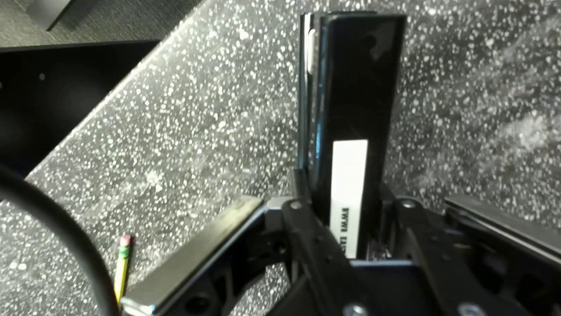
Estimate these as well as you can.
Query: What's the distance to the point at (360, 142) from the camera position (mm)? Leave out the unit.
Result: 123
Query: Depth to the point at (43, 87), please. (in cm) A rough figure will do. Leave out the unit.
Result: 45
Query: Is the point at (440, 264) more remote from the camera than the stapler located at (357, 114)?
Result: no
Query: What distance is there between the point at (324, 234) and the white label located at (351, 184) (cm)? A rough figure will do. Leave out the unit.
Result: 4
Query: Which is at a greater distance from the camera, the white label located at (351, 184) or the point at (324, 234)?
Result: white label located at (351, 184)
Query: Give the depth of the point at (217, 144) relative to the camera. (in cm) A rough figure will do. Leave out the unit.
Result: 22
